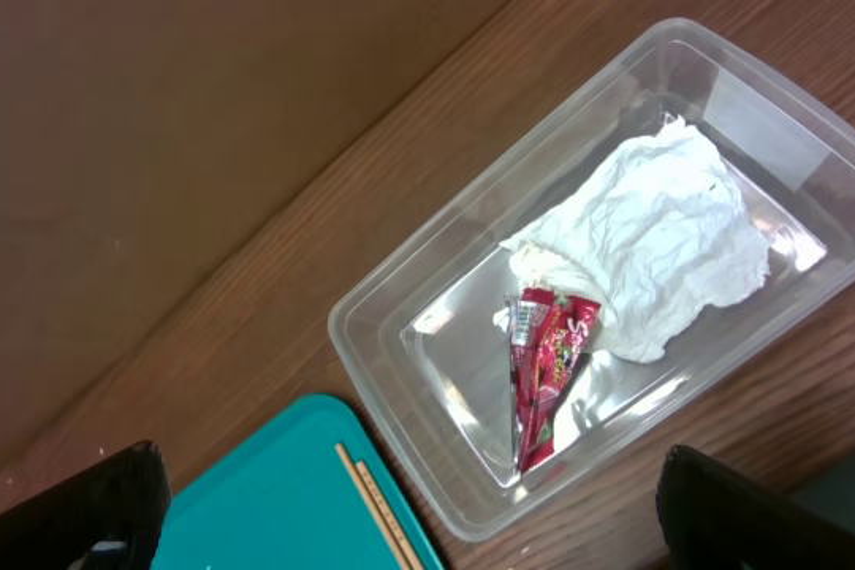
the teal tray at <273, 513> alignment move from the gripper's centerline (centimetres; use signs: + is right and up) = -13.1, -32.7
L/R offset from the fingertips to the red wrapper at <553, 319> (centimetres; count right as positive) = +10.0
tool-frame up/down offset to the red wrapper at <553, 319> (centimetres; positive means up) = -10.4
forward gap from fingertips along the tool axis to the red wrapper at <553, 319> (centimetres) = 25.0
